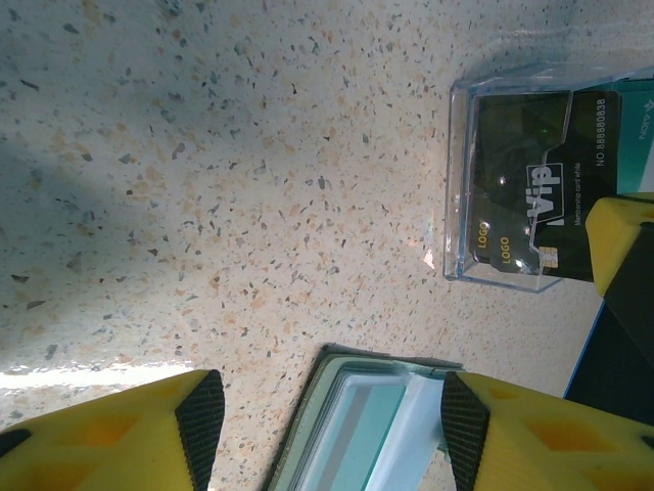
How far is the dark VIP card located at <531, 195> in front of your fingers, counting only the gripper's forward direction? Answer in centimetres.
Roughly 11.3 cm
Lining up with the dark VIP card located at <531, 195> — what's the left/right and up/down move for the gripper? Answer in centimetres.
Right 9.4 cm, up 0.8 cm
